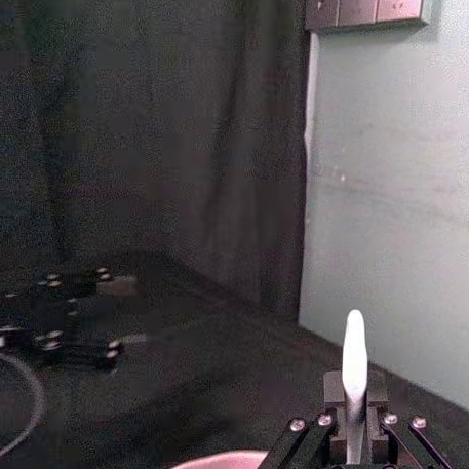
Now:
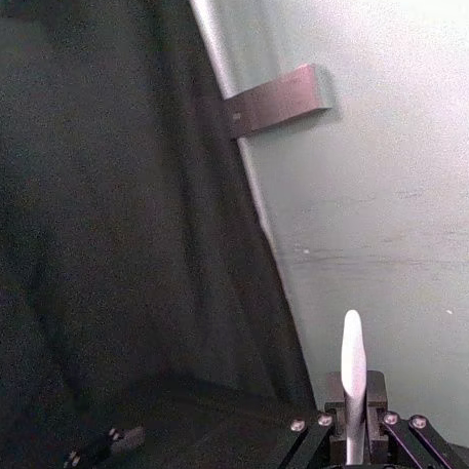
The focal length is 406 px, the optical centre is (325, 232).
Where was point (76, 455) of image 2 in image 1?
[56, 278]
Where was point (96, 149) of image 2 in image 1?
out of view
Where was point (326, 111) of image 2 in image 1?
[421, 26]
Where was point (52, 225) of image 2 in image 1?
[88, 51]
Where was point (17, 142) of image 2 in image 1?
out of view
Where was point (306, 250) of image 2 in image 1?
[342, 177]
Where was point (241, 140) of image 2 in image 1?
[313, 35]
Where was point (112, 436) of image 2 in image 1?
[100, 274]
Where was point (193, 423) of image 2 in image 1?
[181, 306]
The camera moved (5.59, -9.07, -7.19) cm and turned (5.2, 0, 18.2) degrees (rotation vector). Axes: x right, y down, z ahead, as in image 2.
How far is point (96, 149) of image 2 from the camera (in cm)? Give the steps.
In image 1: out of view, so can't triangulate
Estimated depth ≈ 81.3 cm
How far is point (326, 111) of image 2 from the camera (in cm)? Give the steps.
In image 1: (421, 26)
Lens distortion: small
With the camera's turn undone = (421, 26) rotated by (-5.2, 0, -18.2) degrees = (356, 51)
Parallax in y = 51 - 111 = -60 px
Pixels from centre = 51 - 232 = -181 px
Depth = (focal length * move down - pixels from centre * move ahead) / parallax = (406 * (-9.07) - (-181) * (-7.19)) / (-60) = (-3682.42 - 1301.39) / (-60) = -4983.81 / (-60) = 83.1 cm
